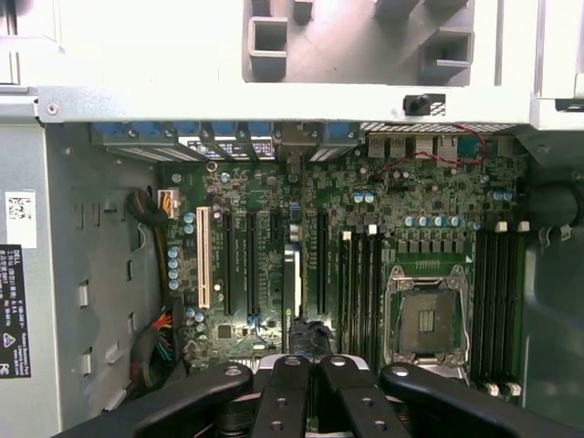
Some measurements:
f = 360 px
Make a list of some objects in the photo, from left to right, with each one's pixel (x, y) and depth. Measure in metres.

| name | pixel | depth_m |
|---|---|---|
| black cable bundle | [140, 205] | 0.247 |
| black cable bundle | [153, 350] | 0.279 |
| green motherboard | [378, 250] | 0.316 |

